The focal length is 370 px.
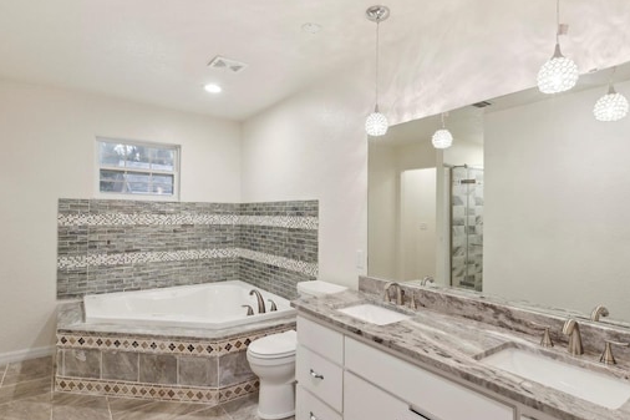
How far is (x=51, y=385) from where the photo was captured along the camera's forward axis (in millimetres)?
3070

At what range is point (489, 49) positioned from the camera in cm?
192

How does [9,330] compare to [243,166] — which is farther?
[243,166]

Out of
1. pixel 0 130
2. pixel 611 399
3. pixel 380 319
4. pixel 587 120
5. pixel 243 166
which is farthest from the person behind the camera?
pixel 243 166

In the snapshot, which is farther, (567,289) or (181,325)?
(181,325)

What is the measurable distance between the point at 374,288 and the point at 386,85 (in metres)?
1.42

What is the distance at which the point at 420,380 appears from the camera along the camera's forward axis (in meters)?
1.43

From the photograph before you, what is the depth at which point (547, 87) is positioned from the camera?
1515mm

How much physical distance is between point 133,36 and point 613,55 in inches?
108

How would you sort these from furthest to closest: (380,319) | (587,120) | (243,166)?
(243,166), (380,319), (587,120)

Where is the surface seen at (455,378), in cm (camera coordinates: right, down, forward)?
(52, 62, 131)

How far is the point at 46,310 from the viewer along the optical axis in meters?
3.71

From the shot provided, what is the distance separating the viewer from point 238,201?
4727 mm

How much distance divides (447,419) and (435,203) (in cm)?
125

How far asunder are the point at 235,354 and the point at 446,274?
5.52 feet

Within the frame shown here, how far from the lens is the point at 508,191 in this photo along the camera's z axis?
6.03 ft

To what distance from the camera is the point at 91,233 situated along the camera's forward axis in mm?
3895

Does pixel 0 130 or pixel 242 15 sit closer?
pixel 242 15

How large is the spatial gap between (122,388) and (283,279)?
1.57 m

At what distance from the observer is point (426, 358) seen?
4.51ft

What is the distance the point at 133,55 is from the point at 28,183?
174 centimetres

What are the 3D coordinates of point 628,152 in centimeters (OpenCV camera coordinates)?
(124, -23, 138)

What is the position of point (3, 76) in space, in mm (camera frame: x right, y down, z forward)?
(-2687, -1151, 3487)
